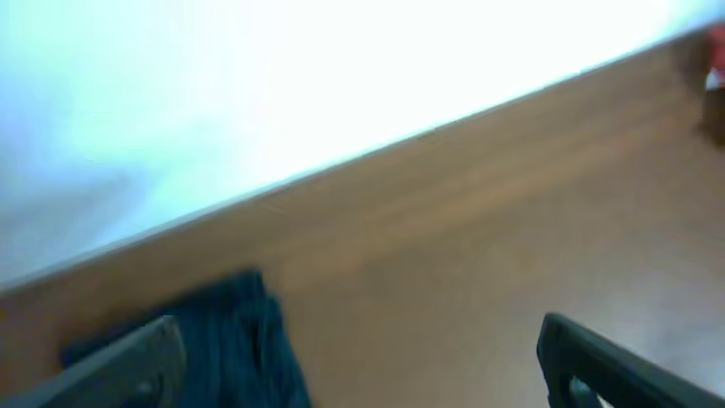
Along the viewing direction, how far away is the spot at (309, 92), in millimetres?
Depth: 397 millimetres.
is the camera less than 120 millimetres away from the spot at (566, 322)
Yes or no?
Yes.
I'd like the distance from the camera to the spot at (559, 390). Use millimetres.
It's 86 millimetres away.
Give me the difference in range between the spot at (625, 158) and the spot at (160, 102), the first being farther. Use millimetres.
The gap is 185 millimetres.
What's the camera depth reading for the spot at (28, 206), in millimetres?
Approximately 382 millimetres.
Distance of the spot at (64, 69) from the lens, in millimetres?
Maybe 275 millimetres.
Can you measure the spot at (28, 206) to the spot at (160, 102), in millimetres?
roughly 198 millimetres
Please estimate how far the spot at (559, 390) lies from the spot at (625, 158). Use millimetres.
About 552 millimetres apart.
